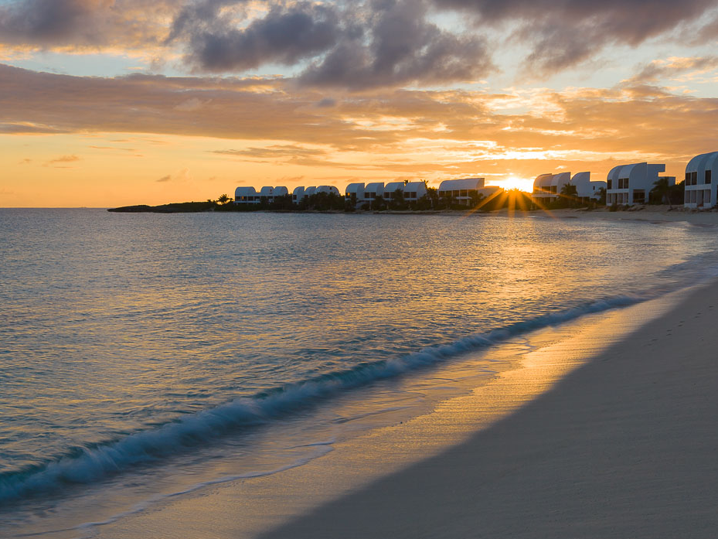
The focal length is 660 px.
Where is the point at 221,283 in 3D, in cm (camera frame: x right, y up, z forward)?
(-601, -63, 2856)

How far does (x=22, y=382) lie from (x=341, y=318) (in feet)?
29.7

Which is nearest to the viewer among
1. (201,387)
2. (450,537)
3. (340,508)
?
(450,537)

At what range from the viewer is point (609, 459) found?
21.6ft

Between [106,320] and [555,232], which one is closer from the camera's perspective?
[106,320]

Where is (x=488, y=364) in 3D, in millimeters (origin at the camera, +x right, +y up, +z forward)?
(2516, -1871, 13038)

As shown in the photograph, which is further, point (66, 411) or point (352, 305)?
point (352, 305)

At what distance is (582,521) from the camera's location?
5026mm

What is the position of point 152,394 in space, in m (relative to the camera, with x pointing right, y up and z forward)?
(-3.39, -2.05, 10.59)

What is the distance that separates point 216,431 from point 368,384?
3459mm

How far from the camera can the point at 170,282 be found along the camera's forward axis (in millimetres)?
28807

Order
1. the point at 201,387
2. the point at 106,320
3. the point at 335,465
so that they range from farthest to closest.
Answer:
the point at 106,320 > the point at 201,387 > the point at 335,465

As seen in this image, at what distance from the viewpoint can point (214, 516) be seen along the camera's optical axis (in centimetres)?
600

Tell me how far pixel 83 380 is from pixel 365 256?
3543 cm

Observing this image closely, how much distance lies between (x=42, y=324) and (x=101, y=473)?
11.7m

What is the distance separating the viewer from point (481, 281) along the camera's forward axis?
93.7ft

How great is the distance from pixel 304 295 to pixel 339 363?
11204mm

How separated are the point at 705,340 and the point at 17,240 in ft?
257

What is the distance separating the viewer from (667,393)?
9136 millimetres

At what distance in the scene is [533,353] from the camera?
13.8 metres

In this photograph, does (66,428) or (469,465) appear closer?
(469,465)

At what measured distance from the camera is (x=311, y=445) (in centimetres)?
830

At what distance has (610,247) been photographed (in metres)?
47.1
